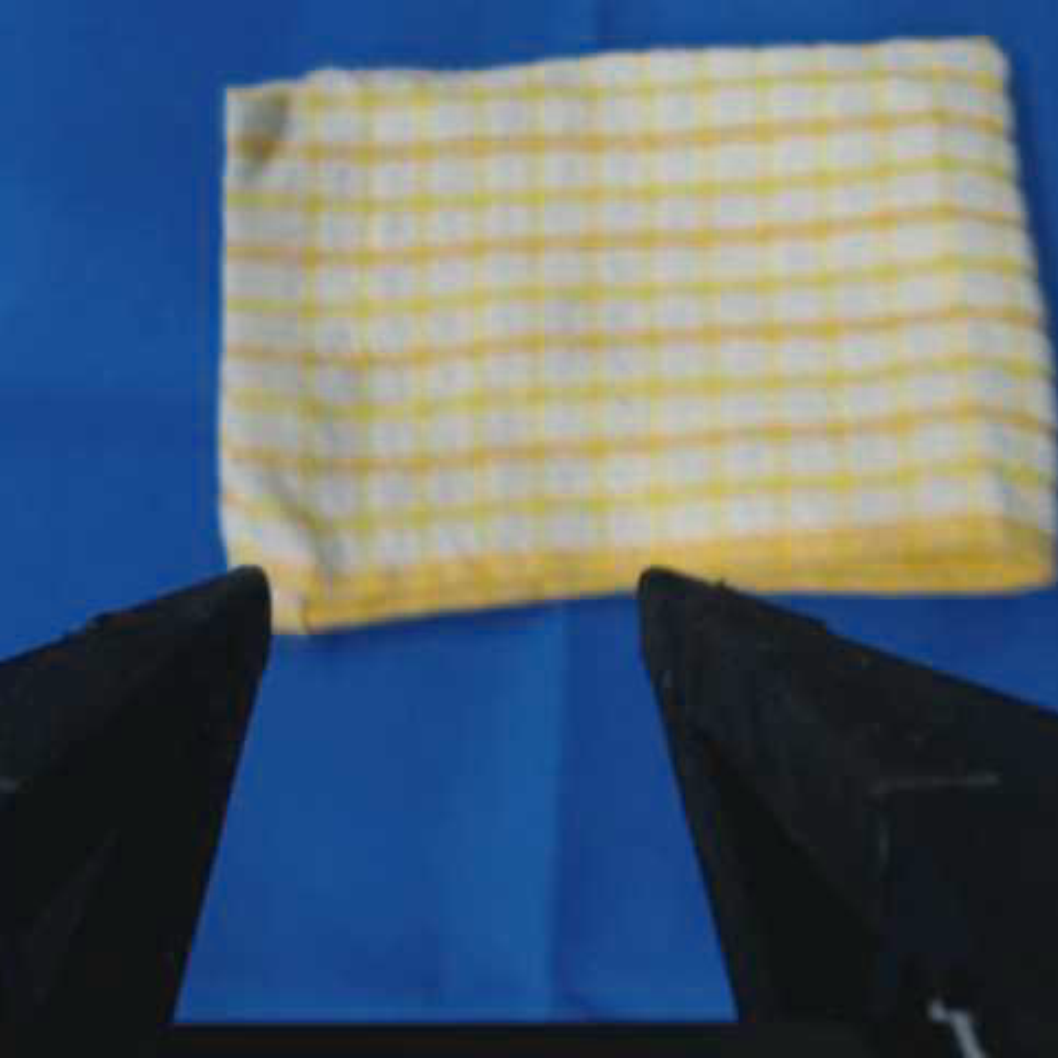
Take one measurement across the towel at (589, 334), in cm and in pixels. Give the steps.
Actual size ≈ 18.1 cm
Edges: (222, 357), (1042, 307)
Size in pixels = √((1042 - 222)² + (357 - 307)²) = 822 px
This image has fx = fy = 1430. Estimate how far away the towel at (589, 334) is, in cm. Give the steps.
Distance from the camera = focal length · actual size / size in pixels = 1430 · 18.1 / 822 = 31.5 cm
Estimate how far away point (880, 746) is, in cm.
9.5
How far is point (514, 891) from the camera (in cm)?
29.5
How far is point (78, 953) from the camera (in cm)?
11.7
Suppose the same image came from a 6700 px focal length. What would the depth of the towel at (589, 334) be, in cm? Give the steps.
Distance from the camera = focal length · actual size / size in pixels = 6700 · 18.1 / 822 = 147.5 cm
